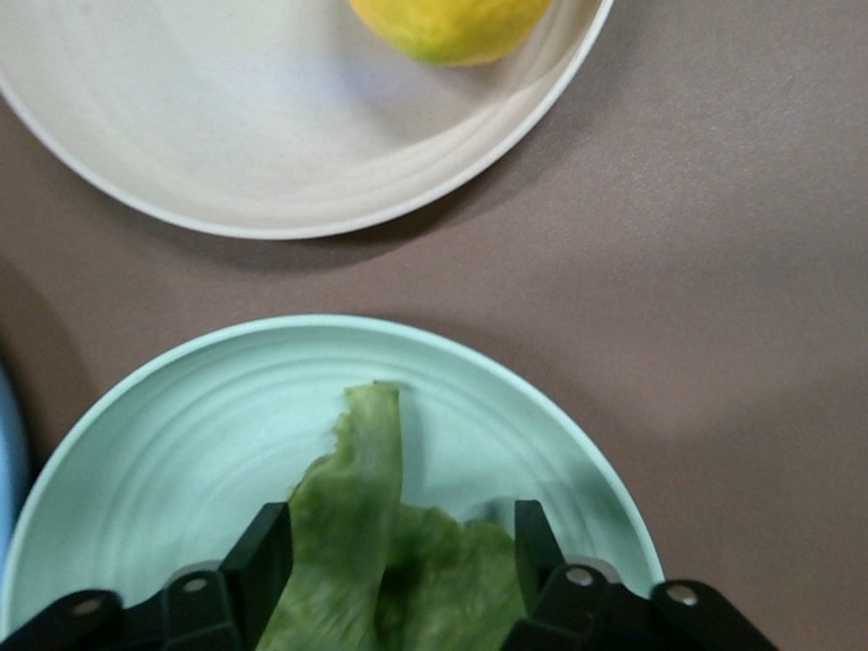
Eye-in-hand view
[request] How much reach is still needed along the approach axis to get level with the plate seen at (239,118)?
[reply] 14 mm
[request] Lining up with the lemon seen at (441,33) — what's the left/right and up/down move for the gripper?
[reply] 12 mm right, then 132 mm up
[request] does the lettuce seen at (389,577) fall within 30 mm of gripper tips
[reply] yes
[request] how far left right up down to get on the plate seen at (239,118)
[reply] 51 mm left, then 124 mm up
